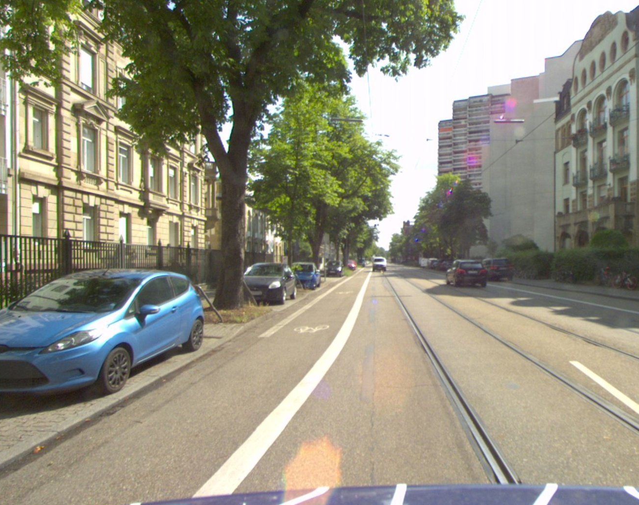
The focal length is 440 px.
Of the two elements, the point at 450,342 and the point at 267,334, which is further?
the point at 267,334

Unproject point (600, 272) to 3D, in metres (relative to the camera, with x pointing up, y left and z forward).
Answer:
(-1.07, -15.24, 21.60)

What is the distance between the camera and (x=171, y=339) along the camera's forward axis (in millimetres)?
7529

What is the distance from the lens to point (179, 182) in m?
34.2

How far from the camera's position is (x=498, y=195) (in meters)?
68.7

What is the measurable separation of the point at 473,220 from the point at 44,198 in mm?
46481

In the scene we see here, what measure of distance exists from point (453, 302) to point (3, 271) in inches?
499

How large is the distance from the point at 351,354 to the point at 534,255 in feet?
90.5

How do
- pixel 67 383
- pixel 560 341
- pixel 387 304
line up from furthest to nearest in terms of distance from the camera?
pixel 387 304 → pixel 560 341 → pixel 67 383

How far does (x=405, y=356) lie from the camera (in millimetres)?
7424

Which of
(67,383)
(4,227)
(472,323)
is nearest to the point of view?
(67,383)

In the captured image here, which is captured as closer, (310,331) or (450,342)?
(450,342)

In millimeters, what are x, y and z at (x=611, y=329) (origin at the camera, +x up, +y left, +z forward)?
(-1778, -6758, 9112)

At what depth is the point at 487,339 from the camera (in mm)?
8739

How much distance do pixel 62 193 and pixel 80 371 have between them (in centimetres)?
1903

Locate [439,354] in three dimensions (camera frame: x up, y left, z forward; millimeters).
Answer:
(-1775, -2137, 7433)

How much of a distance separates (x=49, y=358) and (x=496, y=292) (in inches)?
726

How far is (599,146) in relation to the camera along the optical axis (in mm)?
31892

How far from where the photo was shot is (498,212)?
68.6 m

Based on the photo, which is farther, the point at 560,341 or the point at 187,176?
the point at 187,176

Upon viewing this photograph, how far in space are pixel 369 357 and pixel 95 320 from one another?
3951 millimetres

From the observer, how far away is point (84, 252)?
13999 millimetres

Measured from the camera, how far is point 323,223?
29863mm
